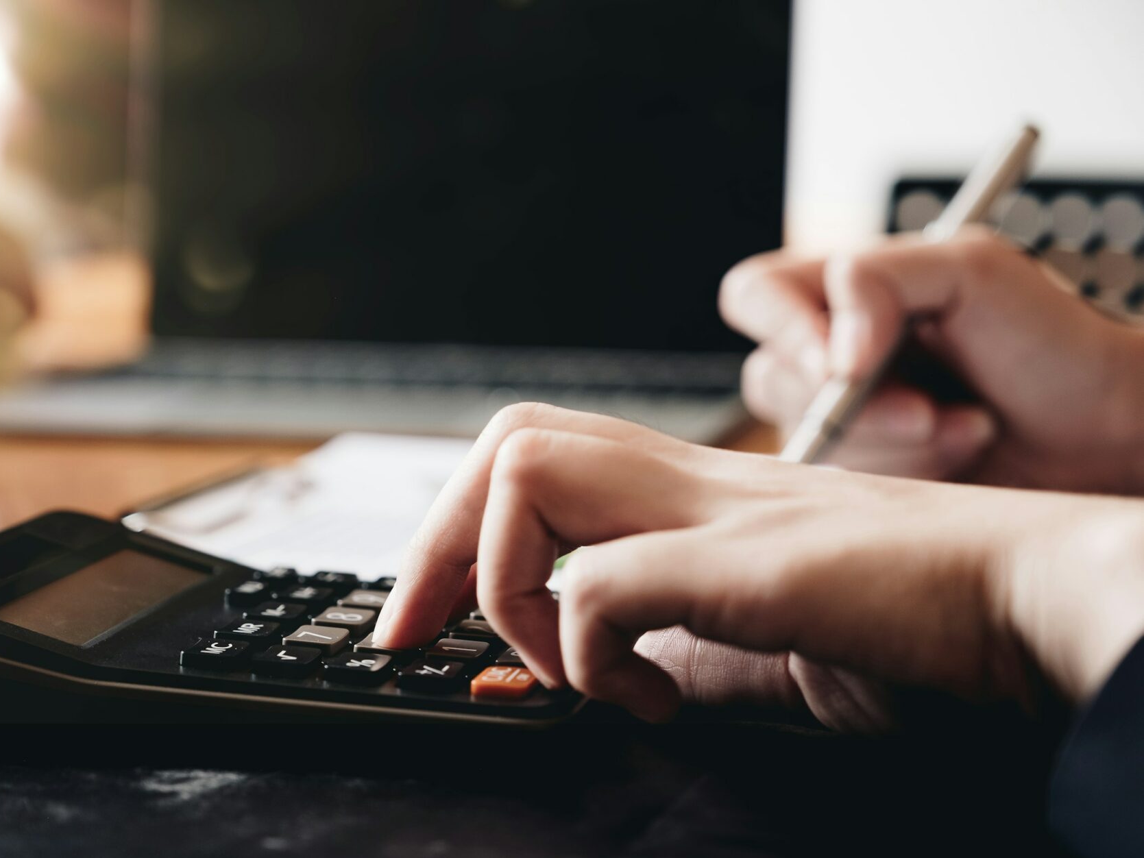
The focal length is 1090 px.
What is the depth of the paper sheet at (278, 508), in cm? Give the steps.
Endpoints: (123, 521), (470, 443)
Physical size ≈ 18.6 cm
Apparent size = √((470 − 123)² + (521 − 443)²) = 356 px
Distance from the camera = focal length × physical size ÷ apparent size = 1090 × 18.6 ÷ 356 = 56.9 cm
